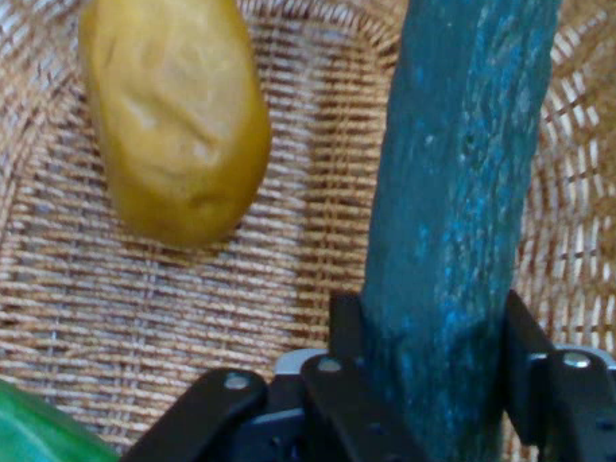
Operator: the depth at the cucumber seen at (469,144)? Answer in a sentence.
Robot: The camera is separated from the cucumber seen at (469,144) by 156mm.
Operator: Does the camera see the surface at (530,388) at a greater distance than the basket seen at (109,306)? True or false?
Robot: false
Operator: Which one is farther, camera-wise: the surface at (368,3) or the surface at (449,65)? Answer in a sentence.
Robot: Checking the surface at (368,3) against the surface at (449,65), the farther from the camera turns out to be the surface at (368,3).
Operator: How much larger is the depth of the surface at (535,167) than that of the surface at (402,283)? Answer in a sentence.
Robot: The additional distance from the camera to the surface at (535,167), beyond the surface at (402,283), is 110mm.
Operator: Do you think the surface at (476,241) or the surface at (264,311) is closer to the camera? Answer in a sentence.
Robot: For the surface at (476,241) versus the surface at (264,311), closer to the camera is the surface at (476,241).
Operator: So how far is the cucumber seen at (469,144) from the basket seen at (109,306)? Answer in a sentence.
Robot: The real-world distance between the cucumber seen at (469,144) and the basket seen at (109,306) is approximately 160mm.
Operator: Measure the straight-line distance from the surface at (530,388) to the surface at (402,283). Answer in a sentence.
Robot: The actual distance between the surface at (530,388) and the surface at (402,283) is close to 31mm.
